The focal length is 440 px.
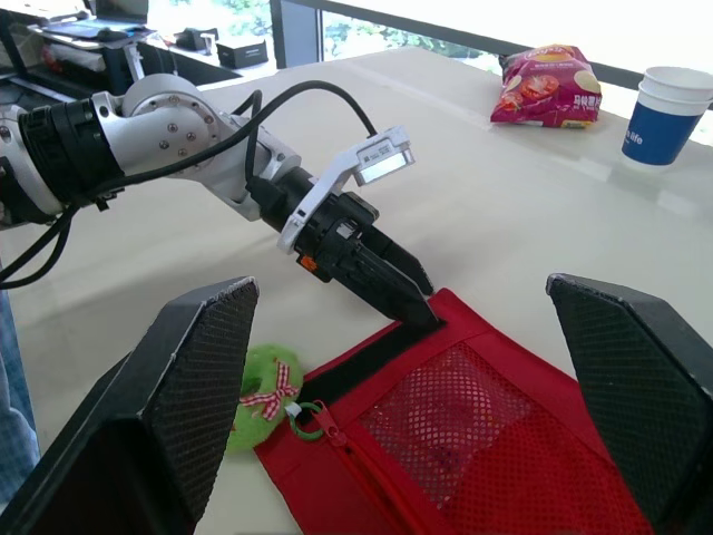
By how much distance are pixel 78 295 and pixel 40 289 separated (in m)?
0.036

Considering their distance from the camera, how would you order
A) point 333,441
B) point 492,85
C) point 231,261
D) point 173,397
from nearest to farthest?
point 173,397 → point 333,441 → point 231,261 → point 492,85

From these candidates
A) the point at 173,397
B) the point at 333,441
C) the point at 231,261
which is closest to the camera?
the point at 173,397

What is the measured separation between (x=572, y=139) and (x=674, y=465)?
593 mm

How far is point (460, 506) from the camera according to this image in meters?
0.222

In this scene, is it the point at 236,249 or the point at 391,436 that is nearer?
the point at 391,436

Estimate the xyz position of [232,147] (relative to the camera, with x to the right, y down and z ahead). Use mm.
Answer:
(-84, -81, 295)

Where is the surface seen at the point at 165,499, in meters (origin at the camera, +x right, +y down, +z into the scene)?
(-0.028, 0.034, 0.063)

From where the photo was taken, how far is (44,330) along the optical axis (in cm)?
32.0

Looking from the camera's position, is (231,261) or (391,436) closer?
(391,436)

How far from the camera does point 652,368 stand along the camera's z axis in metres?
0.067

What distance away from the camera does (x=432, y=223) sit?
16.26 inches

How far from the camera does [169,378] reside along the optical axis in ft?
0.205

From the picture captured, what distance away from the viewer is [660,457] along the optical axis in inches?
2.60

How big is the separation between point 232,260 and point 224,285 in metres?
0.295

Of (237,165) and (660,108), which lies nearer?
(237,165)

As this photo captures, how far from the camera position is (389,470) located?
236 millimetres

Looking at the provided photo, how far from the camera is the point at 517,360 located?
28.4 centimetres

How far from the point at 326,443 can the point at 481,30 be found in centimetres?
92.1

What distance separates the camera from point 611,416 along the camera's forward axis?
79 mm

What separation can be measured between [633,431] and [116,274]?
38.3 cm

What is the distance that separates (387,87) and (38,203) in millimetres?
571

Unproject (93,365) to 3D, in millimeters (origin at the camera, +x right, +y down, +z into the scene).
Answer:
(-181, 67, 298)
